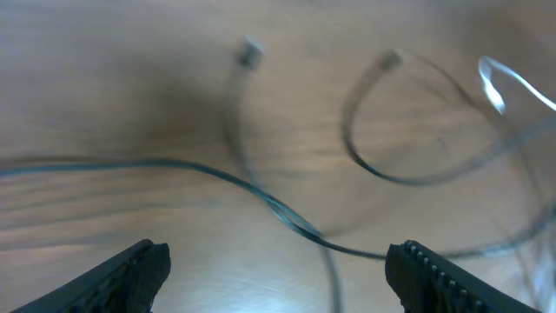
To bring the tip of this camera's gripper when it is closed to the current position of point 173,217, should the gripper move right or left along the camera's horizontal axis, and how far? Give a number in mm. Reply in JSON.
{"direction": "left", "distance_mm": 87}

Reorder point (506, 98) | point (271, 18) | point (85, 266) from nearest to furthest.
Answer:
1. point (85, 266)
2. point (271, 18)
3. point (506, 98)

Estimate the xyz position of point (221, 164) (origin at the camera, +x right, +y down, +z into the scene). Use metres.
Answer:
(-0.052, 0.007, 0.256)

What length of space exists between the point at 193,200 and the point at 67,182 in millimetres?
97

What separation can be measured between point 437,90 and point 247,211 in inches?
11.03

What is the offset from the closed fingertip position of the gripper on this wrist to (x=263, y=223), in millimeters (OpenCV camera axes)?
(-14, 26, 156)

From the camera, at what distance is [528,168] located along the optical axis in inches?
14.06

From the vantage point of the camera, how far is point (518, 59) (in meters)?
0.412

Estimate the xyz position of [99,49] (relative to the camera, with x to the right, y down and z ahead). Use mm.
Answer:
(-164, -98, 255)

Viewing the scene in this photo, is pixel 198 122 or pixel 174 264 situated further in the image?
pixel 198 122

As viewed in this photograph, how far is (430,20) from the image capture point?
38.5 centimetres

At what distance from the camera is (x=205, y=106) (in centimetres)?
26.6

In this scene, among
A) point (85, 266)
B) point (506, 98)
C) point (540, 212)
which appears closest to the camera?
point (85, 266)

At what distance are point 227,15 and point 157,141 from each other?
156 millimetres

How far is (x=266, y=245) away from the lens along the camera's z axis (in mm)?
246

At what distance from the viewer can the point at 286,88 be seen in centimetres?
29.5

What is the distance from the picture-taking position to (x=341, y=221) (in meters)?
0.271

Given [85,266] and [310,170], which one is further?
[310,170]

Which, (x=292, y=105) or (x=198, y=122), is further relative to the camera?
(x=292, y=105)

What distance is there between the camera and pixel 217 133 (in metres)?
0.263

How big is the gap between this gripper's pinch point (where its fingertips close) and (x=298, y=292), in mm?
170

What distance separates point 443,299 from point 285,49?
0.283 meters

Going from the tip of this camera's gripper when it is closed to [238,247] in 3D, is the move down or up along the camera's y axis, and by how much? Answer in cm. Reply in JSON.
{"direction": "down", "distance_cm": 4.3}

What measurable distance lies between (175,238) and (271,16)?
0.252 metres

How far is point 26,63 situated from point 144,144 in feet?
0.387

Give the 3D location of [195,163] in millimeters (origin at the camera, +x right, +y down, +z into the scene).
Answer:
(-74, 6, 250)

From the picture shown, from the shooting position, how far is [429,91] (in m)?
0.347
